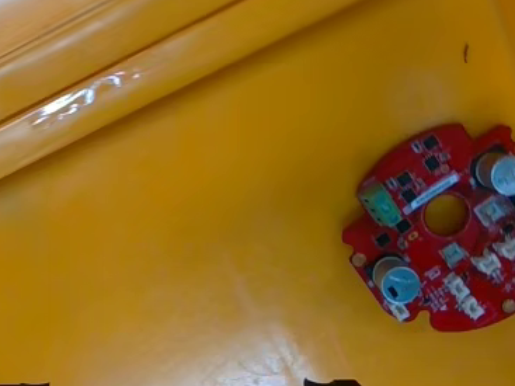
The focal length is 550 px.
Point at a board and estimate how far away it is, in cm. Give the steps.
Position in the image: (441, 228)
Opposite edges: (437, 128), (437, 329)
Apparent size = 329 - 128 = 201 px
Physical size ≈ 9.0 cm
Distance from the camera = focal length × physical size / apparent size = 550 × 9.0 / 201 = 24.6 cm
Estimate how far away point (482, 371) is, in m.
0.267
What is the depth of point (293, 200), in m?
0.245
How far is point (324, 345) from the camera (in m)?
0.262
